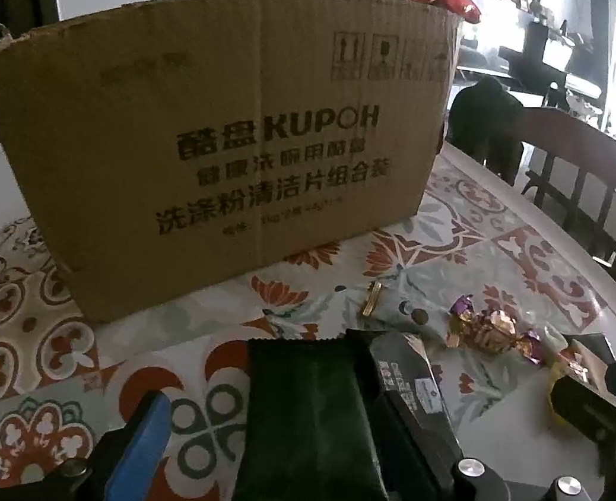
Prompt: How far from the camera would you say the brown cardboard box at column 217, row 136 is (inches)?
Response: 5.7 in

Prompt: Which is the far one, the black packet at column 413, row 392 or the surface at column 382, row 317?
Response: the surface at column 382, row 317

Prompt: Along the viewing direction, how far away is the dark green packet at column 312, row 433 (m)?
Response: 0.120 m

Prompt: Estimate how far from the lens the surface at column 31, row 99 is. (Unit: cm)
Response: 9.1 cm

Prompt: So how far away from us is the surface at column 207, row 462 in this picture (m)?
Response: 0.127 m

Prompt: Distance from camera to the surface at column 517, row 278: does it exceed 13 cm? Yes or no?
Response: yes

